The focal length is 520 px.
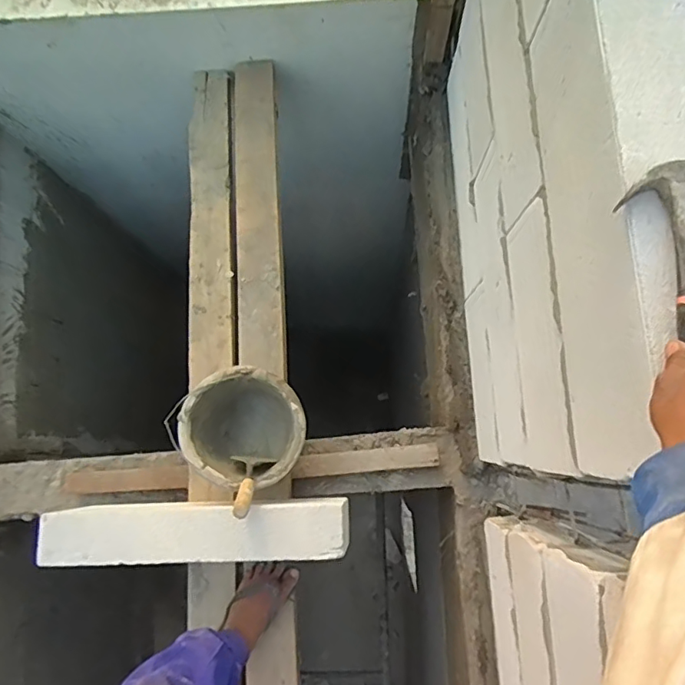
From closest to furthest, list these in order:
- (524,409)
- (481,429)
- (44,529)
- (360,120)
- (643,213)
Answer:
(643,213), (524,409), (44,529), (481,429), (360,120)

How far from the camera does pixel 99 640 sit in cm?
185.7

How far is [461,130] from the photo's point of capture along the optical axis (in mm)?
1234

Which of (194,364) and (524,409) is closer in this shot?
(524,409)

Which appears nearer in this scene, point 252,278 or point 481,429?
point 481,429

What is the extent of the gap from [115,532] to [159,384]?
125.6 cm

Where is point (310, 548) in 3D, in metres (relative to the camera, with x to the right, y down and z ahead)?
(-0.060, 0.386, 0.974)

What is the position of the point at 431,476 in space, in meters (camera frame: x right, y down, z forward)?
(0.217, 0.326, 1.265)

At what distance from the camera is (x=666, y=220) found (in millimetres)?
490

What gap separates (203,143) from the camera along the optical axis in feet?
4.606

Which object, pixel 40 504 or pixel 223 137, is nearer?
pixel 40 504

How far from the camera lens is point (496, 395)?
3.380 feet

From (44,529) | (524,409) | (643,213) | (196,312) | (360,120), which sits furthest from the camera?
(360,120)

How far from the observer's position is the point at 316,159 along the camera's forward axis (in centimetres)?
183.8

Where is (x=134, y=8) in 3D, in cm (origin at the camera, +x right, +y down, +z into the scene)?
(-51.6, -82.8, 128.9)

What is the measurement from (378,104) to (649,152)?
1370 millimetres

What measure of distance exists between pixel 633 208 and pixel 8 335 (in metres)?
1.665

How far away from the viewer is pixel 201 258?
1314 millimetres

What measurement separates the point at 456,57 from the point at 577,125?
769 millimetres

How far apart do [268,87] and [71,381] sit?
1.170 metres

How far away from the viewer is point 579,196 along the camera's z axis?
604mm

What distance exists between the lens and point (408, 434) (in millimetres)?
1276

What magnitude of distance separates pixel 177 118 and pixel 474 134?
1215 mm
